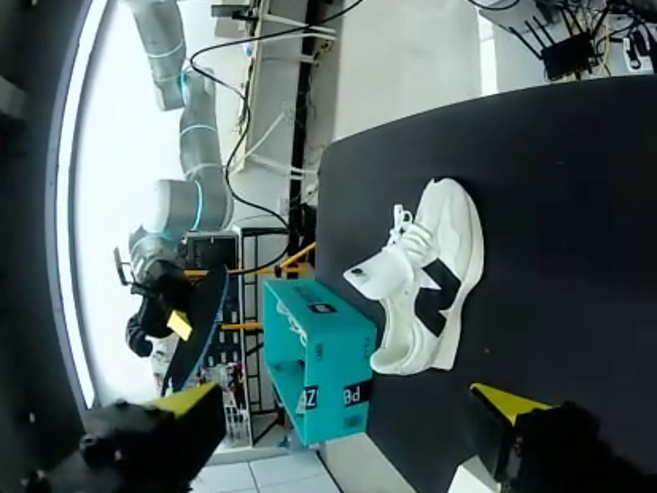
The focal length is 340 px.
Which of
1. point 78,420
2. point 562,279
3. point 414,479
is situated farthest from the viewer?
point 78,420

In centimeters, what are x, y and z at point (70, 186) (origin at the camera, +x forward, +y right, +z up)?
(261.5, -261.3, 65.1)

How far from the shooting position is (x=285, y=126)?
3.544 m

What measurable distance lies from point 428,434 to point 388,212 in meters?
0.425

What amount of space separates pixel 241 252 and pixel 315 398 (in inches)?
97.01

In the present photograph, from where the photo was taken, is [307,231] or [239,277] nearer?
[307,231]

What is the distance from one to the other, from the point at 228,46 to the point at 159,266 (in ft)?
11.541

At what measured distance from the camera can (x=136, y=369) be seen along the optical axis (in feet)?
10.303

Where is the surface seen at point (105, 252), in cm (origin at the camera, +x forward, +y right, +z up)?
(286.8, -227.1, -1.8)

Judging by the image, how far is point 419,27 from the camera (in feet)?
5.511

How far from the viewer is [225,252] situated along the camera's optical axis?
298.4cm

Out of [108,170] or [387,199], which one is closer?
[387,199]

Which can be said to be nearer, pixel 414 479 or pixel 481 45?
pixel 414 479

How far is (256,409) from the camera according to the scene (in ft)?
12.160

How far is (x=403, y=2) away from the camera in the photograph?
1.793 metres

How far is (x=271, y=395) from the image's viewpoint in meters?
3.761

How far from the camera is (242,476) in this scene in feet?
9.048

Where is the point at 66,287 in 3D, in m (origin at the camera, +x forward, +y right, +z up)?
(2.470, -2.531, -0.334)

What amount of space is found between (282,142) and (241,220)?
97.1cm

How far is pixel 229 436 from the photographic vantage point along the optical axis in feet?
10.462

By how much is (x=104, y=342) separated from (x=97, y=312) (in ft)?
1.164

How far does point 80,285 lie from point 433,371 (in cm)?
359.8

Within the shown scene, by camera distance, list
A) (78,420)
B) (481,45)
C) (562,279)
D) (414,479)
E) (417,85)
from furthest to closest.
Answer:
(78,420)
(417,85)
(481,45)
(414,479)
(562,279)
